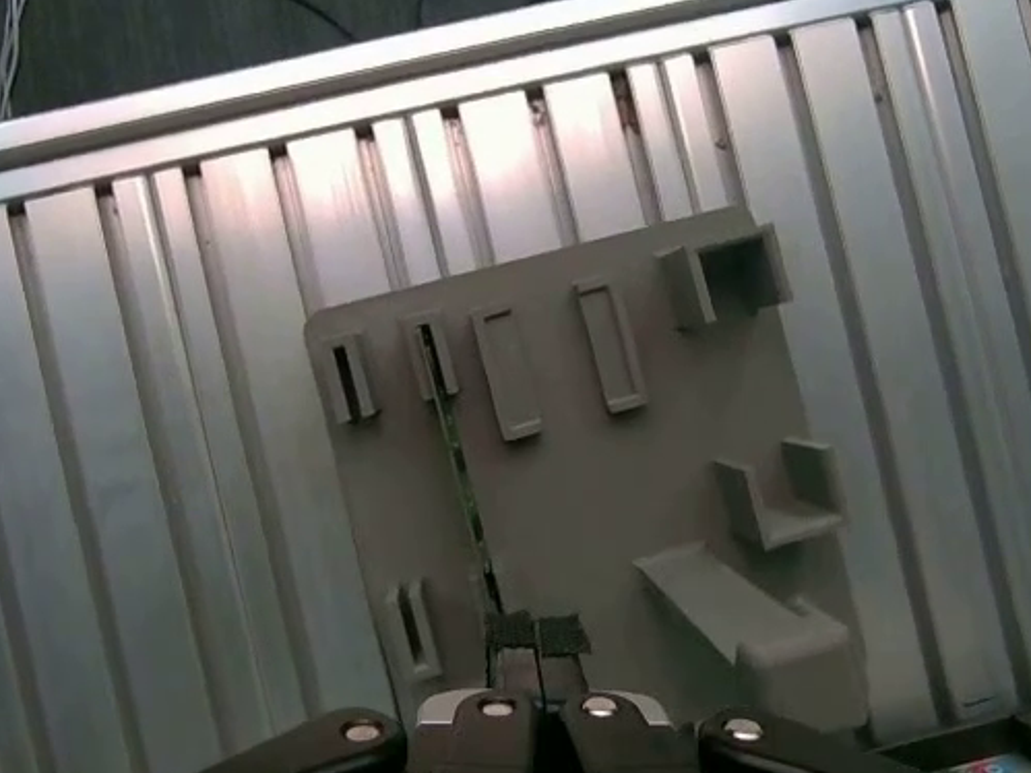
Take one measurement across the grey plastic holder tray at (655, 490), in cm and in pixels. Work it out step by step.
Real size ≈ 20.1 cm
Opposite edges: (364, 570), (832, 457)
Size in the image = √((832 − 364)² + (570 − 457)²) = 481 px
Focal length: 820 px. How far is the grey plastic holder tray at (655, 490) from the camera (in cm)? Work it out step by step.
Depth = focal length × real size ÷ size in the image = 820 × 20.1 ÷ 481 = 34.3 cm
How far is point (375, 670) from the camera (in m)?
0.36
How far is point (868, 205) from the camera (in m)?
0.38
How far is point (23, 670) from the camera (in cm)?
35.5
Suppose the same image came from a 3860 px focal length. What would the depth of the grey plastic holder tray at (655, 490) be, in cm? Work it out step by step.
Depth = focal length × real size ÷ size in the image = 3860 × 20.1 ÷ 481 = 161.3 cm
